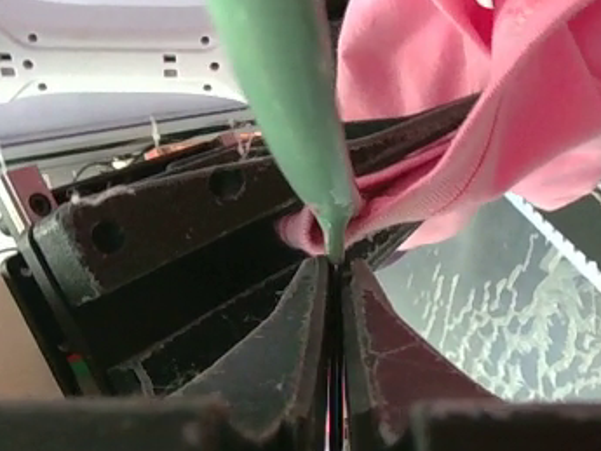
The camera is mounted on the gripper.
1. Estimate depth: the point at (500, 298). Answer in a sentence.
I'd say 528 millimetres.
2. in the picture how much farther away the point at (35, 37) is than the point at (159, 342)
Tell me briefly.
Roughly 276 millimetres.
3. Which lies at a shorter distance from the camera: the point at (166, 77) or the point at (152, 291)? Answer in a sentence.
The point at (152, 291) is nearer.
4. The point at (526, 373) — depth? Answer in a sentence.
The depth is 516 millimetres.
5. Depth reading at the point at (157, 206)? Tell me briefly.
Around 160 millimetres.
